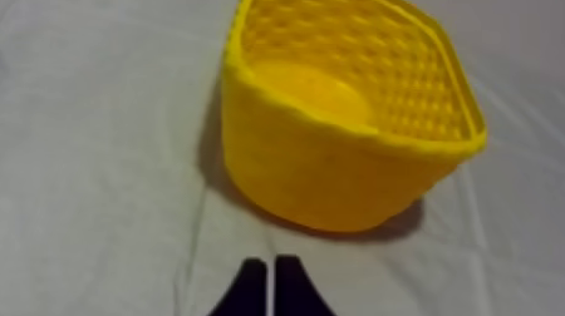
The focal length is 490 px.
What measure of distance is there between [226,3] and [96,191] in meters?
0.303

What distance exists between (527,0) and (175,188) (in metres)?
0.559

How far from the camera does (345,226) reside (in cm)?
33.8

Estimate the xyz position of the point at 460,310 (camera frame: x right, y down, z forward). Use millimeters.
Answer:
(131, 113, 332)

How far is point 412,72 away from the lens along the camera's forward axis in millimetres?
419

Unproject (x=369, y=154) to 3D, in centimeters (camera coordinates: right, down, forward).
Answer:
(5.0, -0.2, 27.5)

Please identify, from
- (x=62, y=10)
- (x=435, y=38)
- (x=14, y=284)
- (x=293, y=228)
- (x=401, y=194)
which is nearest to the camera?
(x=14, y=284)

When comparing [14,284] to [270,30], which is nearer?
[14,284]

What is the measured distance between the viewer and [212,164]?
1.184 feet

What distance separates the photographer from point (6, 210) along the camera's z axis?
0.909 ft

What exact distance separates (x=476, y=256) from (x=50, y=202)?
0.326m

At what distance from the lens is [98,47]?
16.40 inches

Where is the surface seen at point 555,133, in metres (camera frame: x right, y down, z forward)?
(0.361, -0.033, 0.574)

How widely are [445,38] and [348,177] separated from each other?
177mm

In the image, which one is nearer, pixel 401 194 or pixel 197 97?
pixel 401 194

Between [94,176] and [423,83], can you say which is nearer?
[94,176]

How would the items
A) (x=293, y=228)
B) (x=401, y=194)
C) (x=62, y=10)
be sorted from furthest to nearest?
(x=62, y=10) > (x=293, y=228) > (x=401, y=194)

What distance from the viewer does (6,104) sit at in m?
0.336

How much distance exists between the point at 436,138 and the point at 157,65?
24.6 cm

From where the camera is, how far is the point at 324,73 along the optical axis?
0.461m

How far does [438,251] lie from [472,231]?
0.051m

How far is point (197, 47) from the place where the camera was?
0.458 metres

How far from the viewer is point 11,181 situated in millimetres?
293
